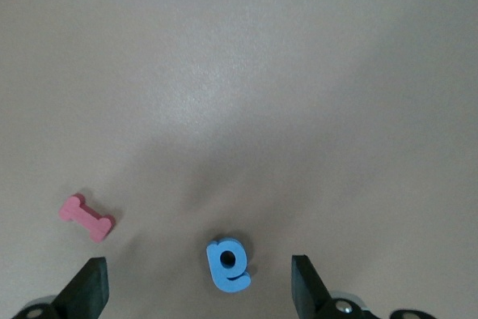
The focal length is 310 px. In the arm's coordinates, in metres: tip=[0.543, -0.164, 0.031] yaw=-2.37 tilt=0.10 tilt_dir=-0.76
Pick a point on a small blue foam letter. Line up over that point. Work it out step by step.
Small blue foam letter: at (227, 254)
Spot straight below the gripper: (203, 239)
Offset right in the picture: about 0.016 m
Offset up in the picture: about -0.011 m
Picture right, in the arm's axes = (cos(yaw), sin(yaw)) = (cos(-2.37), sin(-2.37)) = (-0.717, -0.697)
Picture up, in the arm's axes = (-sin(yaw), cos(yaw)) = (0.697, -0.717)
Move = offset right * picture right + offset up * picture up = 0.016 * (-0.717, -0.697) + (-0.011) * (0.697, -0.717) = (-0.019, -0.003) m
New position = tip + move = (0.543, -0.164) + (-0.019, -0.003) = (0.524, -0.167) m
Length of the move = sqrt((-0.019)^2 + (-0.003)^2) = 0.019 m
Lined up before moving (within 0.02 m)? 0.019 < 0.02, so yes
